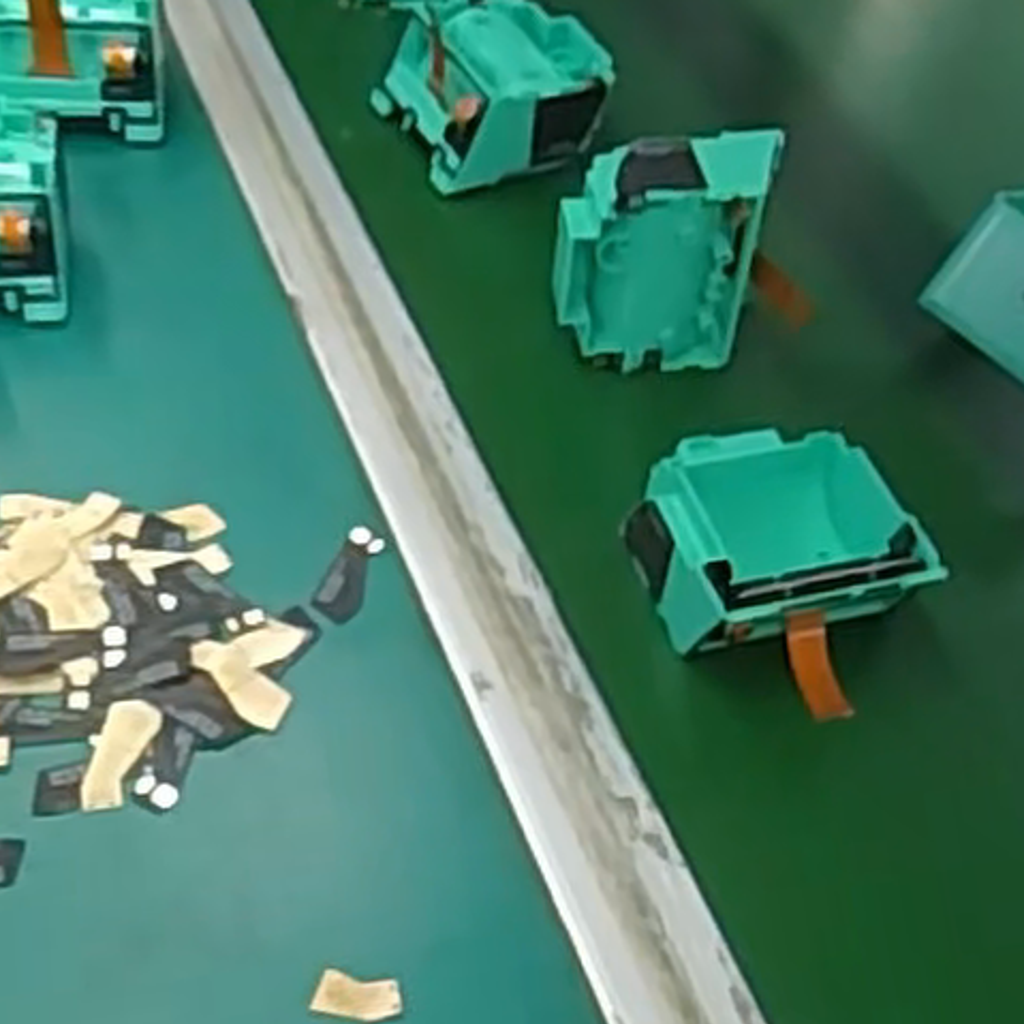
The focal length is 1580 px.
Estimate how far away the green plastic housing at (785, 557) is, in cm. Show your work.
Endpoints: (661, 457), (882, 613)
Physical size ≈ 8.3 cm
Apparent size = √((882 − 661)² + (613 − 457)²) = 271 px
Distance = focal length × physical size / apparent size = 1580 × 8.3 / 271 = 48.4 cm
